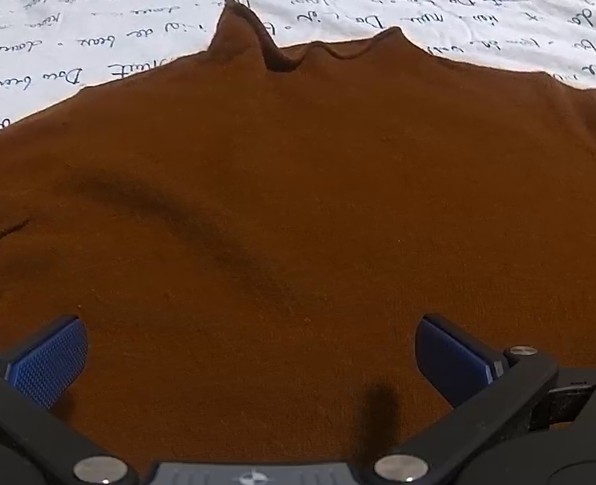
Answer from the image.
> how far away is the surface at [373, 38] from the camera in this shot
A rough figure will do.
About 38 centimetres from the camera.
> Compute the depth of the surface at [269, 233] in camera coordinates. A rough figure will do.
It's about 23 centimetres away.
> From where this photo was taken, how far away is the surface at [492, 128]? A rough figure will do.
Around 29 centimetres.
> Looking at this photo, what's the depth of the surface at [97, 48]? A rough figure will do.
The depth is 40 centimetres.
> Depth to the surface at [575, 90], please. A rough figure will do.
I'd estimate 34 centimetres.
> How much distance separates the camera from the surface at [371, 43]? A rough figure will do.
About 38 centimetres from the camera.
